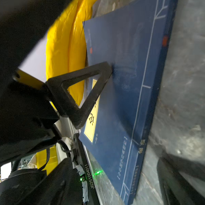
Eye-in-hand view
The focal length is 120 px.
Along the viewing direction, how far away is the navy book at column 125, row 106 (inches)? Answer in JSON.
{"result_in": 4.7}

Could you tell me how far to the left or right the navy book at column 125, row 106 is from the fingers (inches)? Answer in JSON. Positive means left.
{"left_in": -0.5}

